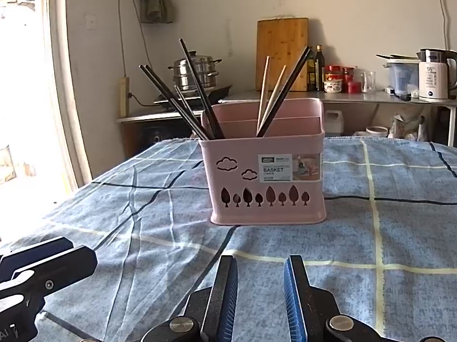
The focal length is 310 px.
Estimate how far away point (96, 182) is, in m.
0.57
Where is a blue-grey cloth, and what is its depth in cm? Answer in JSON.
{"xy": [418, 248], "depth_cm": 28.8}
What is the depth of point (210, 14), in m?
1.69
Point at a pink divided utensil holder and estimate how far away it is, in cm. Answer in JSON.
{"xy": [261, 181], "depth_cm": 36.1}
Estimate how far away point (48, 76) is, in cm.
123.8
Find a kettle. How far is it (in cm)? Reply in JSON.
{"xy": [435, 87], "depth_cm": 111.1}
